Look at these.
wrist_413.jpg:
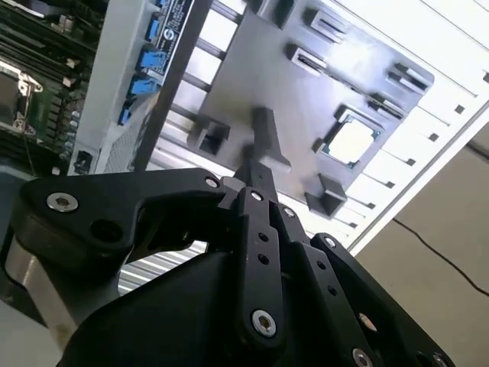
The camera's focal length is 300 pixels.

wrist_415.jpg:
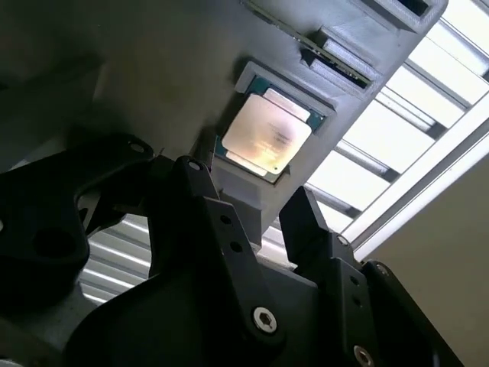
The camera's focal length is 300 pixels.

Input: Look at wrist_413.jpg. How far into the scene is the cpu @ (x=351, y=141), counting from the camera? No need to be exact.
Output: 356 mm
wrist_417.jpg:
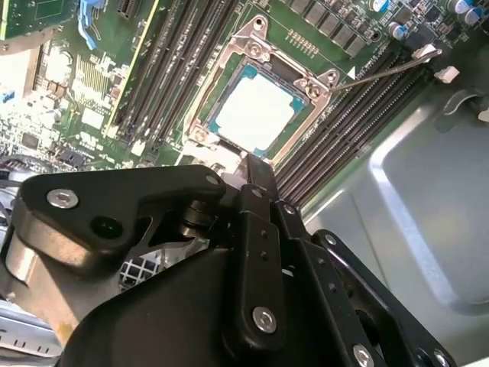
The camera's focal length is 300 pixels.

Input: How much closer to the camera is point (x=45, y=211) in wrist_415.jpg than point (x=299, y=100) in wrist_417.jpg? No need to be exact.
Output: 133 mm
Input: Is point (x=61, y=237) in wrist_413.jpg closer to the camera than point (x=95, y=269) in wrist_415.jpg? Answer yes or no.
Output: yes
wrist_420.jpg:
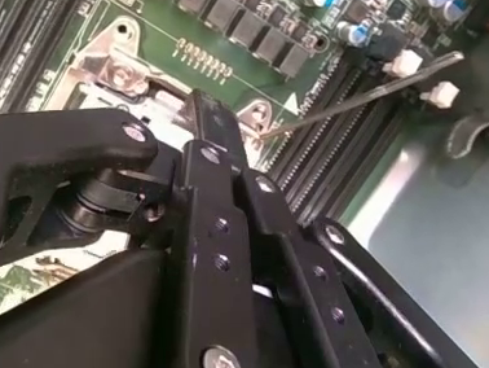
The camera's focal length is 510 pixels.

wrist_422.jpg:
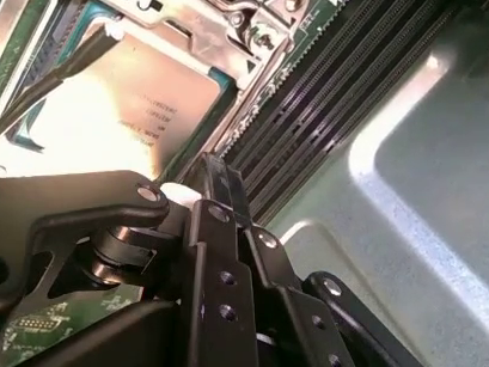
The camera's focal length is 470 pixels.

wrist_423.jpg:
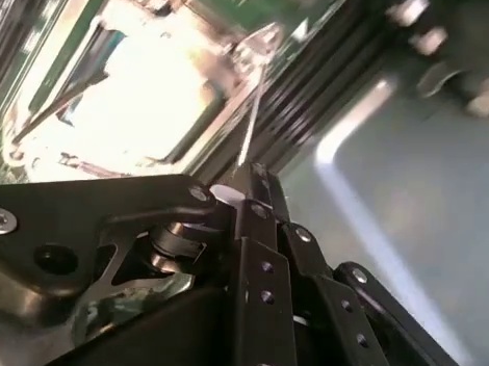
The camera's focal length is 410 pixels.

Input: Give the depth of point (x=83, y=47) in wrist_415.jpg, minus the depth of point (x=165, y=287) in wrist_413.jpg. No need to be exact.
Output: 96 mm
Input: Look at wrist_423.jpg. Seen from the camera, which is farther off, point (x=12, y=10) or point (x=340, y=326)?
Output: point (x=12, y=10)
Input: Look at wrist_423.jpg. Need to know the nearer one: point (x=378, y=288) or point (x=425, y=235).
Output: point (x=378, y=288)
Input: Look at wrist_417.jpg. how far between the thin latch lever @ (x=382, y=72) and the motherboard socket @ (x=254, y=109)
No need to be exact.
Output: 79 mm
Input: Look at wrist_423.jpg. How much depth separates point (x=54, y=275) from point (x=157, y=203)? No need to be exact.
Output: 30 mm
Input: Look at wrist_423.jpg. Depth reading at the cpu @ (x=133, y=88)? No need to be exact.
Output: 149 mm
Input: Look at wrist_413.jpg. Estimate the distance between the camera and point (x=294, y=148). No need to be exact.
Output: 377 mm
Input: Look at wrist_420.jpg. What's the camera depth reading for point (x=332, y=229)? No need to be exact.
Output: 123 mm
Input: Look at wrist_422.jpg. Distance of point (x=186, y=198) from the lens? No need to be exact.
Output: 126 mm
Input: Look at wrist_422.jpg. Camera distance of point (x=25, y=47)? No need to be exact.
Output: 107 mm
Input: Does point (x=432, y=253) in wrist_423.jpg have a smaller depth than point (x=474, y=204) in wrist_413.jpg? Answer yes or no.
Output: yes
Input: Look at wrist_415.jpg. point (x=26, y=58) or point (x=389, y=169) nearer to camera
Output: point (x=26, y=58)
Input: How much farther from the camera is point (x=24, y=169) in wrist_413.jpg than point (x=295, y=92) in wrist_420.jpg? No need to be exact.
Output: 191 mm
